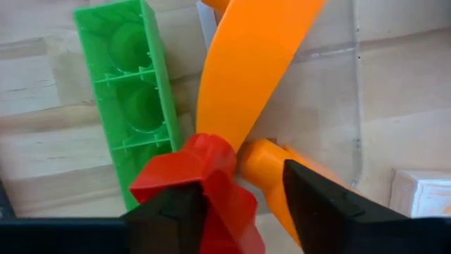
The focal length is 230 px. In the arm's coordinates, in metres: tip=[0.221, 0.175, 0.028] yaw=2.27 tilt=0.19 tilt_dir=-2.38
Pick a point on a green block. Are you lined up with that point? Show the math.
Green block: pixel (134, 106)
Going straight down, the gripper lands at: (246, 159)
Error right in the picture: about -0.058 m
Error up in the picture: about 0.029 m
Picture right, in the arm's axes = (cos(yaw), sin(yaw)) = (cos(2.27), sin(2.27)) = (-0.644, 0.765)
Picture up, in the arm's axes = (-sin(yaw), cos(yaw)) = (-0.765, -0.644)
Move = error right * picture right + error up * picture up = -0.058 * (-0.644, 0.765) + 0.029 * (-0.765, -0.644) = (0.015, -0.063) m
Goal = tip + move = (0.221, 0.175) + (0.015, -0.063) = (0.236, 0.112) m
Length of the move = sqrt(0.015^2 + (-0.063)^2) = 0.065 m
Lined up (within 0.02 m)? 0.065 >= 0.02, so no
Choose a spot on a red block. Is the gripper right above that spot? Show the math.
Red block: pixel (205, 186)
Going straight down, the gripper lands at: (246, 159)
Error right in the picture: about -0.017 m
Error up in the picture: about 0.004 m
Picture right, in the arm's axes = (cos(yaw), sin(yaw)) = (cos(2.27), sin(2.27)) = (-0.644, 0.765)
Picture up, in the arm's axes = (-sin(yaw), cos(yaw)) = (-0.765, -0.644)
Move = error right * picture right + error up * picture up = -0.017 * (-0.644, 0.765) + 0.004 * (-0.765, -0.644) = (0.008, -0.016) m
Goal = tip + move = (0.221, 0.175) + (0.008, -0.016) = (0.229, 0.159) m
Length of the move = sqrt(0.008^2 + (-0.016)^2) = 0.018 m
Lined up (within 0.02 m)? 0.018 < 0.02, so yes
